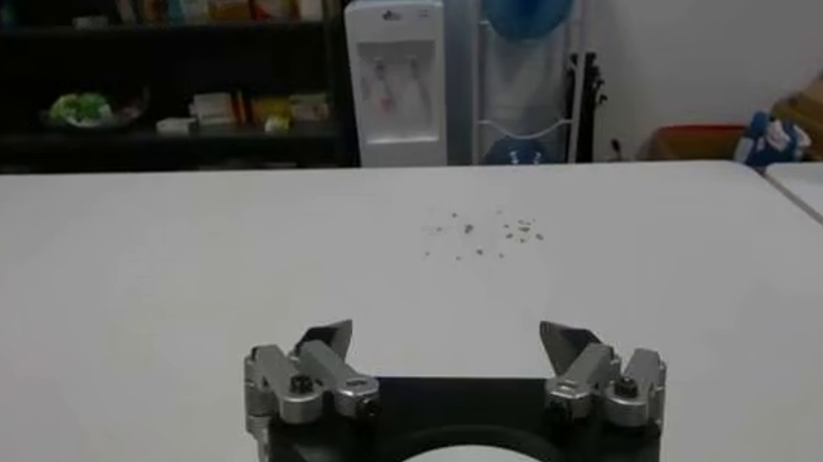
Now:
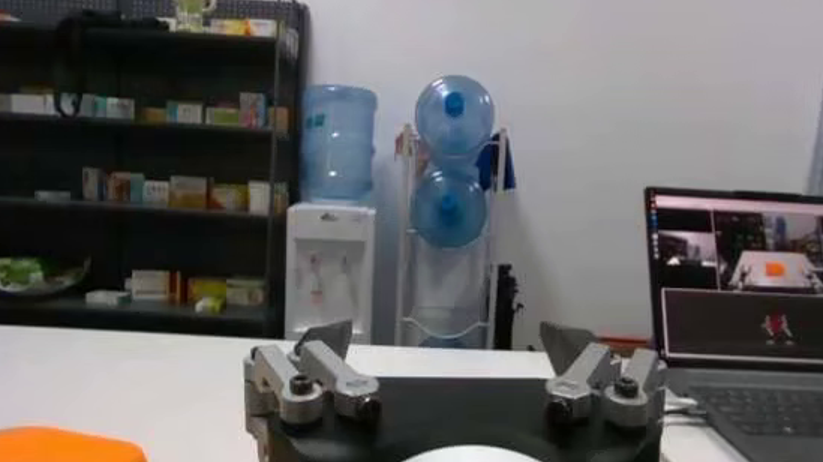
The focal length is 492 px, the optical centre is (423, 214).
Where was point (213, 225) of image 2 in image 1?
[264, 38]
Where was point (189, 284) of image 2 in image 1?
[252, 104]
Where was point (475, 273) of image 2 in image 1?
[551, 67]
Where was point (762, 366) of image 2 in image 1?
out of view
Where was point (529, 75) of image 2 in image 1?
out of view
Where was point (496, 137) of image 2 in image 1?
out of view
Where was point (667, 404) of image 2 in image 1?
out of view
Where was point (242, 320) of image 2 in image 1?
[311, 138]
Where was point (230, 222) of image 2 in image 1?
[281, 33]
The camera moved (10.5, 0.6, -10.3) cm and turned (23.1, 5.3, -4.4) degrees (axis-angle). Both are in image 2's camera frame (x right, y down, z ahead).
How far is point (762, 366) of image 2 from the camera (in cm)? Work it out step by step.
Same point in image 1: out of view, so can't triangulate
Depth ≈ 61.8 cm
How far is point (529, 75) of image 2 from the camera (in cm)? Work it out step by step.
Same point in image 1: out of view, so can't triangulate
Depth ≈ 201.2 cm
